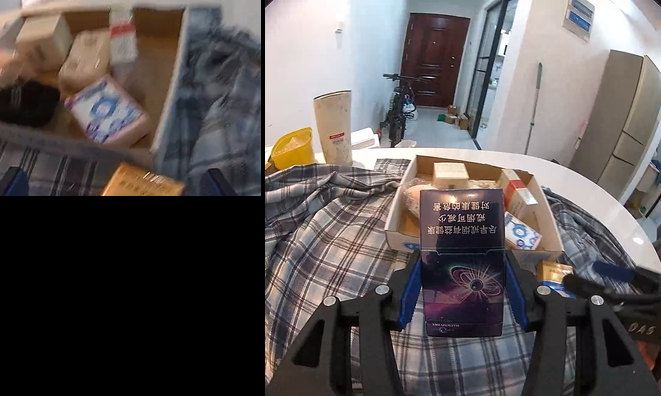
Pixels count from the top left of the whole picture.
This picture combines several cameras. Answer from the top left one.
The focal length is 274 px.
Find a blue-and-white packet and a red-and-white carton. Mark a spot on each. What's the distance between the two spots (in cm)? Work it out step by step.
Blue-and-white packet: at (108, 111), depth ~ 23.9 cm
Red-and-white carton: at (123, 37), depth ~ 25.2 cm
Difference across the image ~ 6.9 cm
Depth difference = 25.2 - 23.9 = 1.3 cm
Straight-line distance = sqrt(difference across the image**2 + depth difference**2) = sqrt(6.9**2 + 1.3**2) = 7.0 cm
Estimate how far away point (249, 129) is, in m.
0.200
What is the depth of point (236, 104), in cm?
22.1
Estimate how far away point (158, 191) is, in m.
0.181
